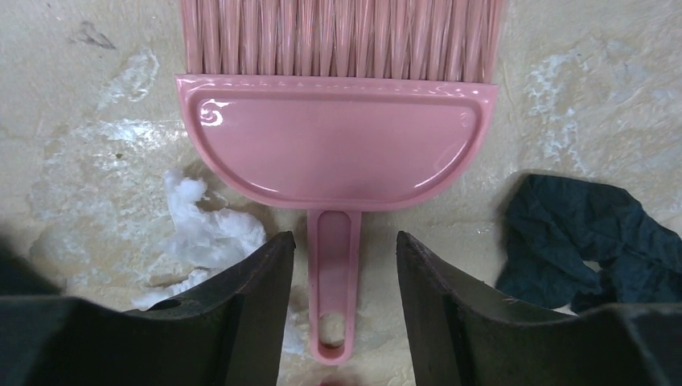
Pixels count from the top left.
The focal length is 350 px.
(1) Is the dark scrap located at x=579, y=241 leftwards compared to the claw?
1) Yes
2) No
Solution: 2)
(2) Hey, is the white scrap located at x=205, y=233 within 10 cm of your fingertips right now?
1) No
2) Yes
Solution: 2)
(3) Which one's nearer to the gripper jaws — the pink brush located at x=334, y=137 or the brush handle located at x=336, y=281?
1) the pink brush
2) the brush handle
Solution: 2)
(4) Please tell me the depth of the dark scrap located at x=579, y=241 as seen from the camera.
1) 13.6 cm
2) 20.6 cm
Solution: 1)
